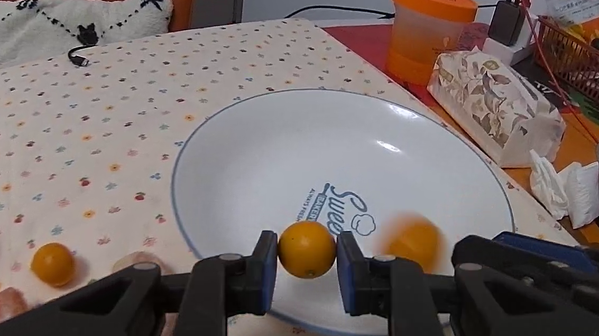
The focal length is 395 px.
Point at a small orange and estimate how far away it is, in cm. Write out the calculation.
Position in the image: (307, 248)
Edge pixels: (307, 220), (307, 279)
Apparent size = 279 − 220 = 59 px
True size ≈ 2.3 cm
Depth = focal length × true size / apparent size = 395 × 2.3 / 59 = 15.4 cm
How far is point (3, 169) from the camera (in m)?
0.235
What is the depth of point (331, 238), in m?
0.150
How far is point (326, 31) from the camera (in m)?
0.530
